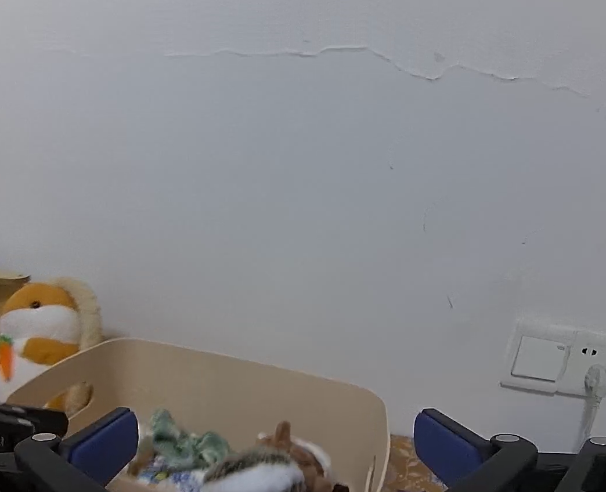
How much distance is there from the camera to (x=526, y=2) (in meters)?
0.432

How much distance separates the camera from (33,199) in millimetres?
546

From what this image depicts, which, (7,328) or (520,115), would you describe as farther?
(520,115)

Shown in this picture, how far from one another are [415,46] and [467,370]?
398mm

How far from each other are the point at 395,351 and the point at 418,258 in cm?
11.7

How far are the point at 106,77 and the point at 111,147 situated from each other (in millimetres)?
100

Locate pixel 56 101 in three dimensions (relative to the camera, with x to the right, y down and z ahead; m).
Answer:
(-0.346, -0.220, 0.524)

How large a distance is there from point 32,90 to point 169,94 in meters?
0.239

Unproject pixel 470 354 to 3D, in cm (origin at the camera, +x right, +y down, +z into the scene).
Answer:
(20.9, 12.8, 49.6)

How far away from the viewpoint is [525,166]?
1.516ft

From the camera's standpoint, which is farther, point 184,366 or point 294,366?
point 294,366

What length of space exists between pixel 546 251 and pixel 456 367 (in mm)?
184

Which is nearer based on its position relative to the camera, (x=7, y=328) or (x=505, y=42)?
(x=7, y=328)

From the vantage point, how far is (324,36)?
0.474 metres

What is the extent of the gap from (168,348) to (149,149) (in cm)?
25.2

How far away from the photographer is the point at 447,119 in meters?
0.468

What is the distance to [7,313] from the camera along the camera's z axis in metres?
0.393

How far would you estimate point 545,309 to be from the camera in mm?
477

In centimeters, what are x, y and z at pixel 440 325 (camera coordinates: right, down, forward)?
(16.7, 9.2, 49.8)

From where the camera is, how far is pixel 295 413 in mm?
405

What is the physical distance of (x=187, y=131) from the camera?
50.8 centimetres
